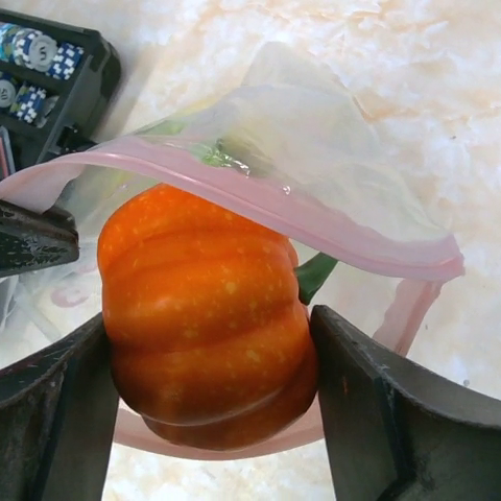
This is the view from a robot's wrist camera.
the orange pumpkin @ column 205, row 313 separation from fingertips:
5 cm.
